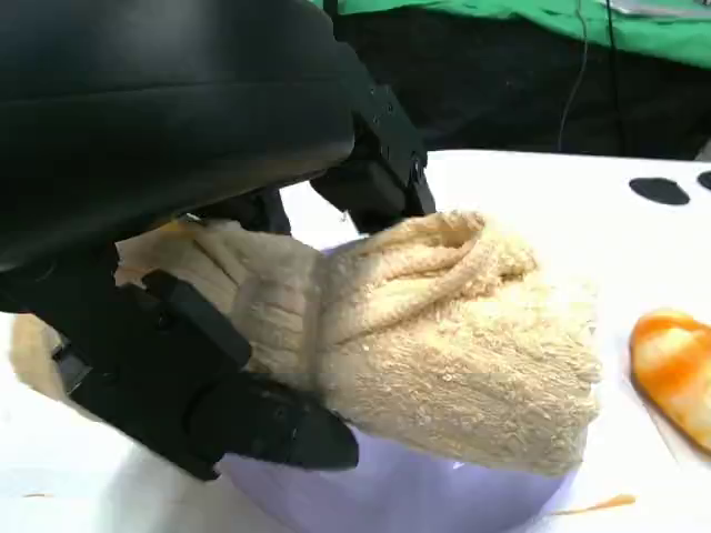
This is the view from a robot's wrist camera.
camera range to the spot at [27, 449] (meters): 0.209
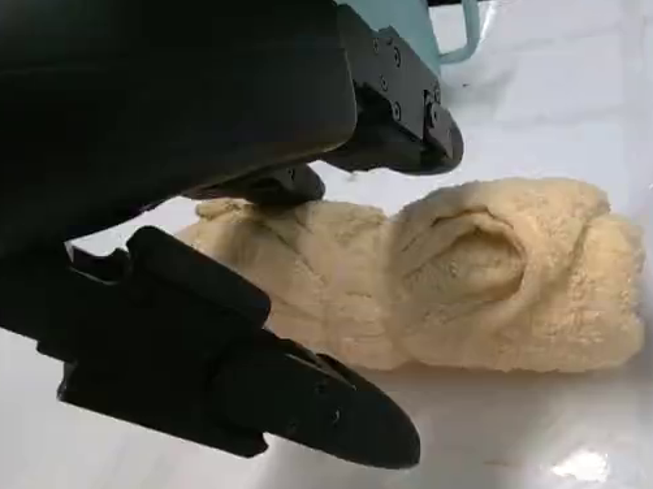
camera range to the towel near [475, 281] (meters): 0.138
